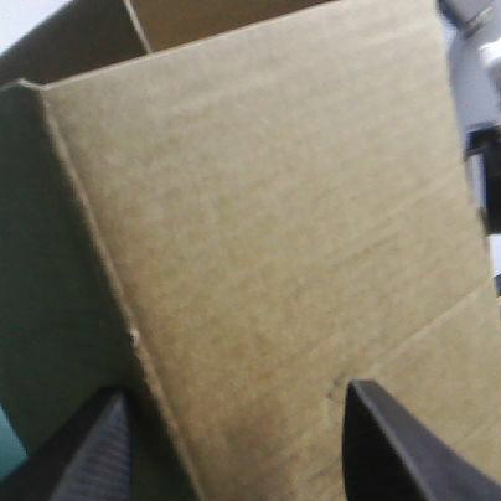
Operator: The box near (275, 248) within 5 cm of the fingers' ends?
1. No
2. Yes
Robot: 2.
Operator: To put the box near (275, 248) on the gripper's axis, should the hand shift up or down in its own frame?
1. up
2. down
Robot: 1.
